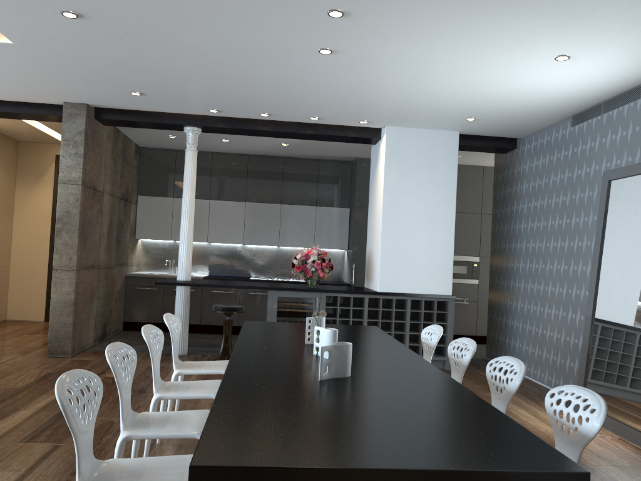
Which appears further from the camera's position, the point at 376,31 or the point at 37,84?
the point at 37,84

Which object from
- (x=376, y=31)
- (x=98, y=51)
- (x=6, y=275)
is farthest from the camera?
(x=6, y=275)

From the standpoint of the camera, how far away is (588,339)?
518 cm

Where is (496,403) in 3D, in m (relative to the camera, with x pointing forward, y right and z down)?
(3.08, 0.97, 0.90)

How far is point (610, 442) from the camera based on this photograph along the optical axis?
436 centimetres

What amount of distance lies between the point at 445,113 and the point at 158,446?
446 centimetres

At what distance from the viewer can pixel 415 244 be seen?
6.90 m

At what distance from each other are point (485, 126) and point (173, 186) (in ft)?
17.0

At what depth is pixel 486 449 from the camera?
72.2 inches

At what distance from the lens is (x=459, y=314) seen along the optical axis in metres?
9.24

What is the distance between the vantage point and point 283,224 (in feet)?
30.9

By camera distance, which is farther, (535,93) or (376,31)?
(535,93)

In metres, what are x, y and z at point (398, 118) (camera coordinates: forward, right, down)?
(6.51, 0.91, -1.43)

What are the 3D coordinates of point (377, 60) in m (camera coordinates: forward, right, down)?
(4.64, 0.48, -1.50)

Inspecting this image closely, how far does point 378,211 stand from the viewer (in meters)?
7.10

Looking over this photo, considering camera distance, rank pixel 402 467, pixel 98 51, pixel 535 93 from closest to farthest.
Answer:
1. pixel 402 467
2. pixel 98 51
3. pixel 535 93

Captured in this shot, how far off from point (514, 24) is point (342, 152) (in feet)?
16.7

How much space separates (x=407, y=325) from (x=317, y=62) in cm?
354

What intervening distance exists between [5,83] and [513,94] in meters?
5.25

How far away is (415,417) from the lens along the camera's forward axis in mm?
2173

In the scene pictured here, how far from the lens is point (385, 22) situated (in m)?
3.88

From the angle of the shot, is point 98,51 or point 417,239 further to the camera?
point 417,239

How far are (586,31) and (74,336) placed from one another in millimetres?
6051
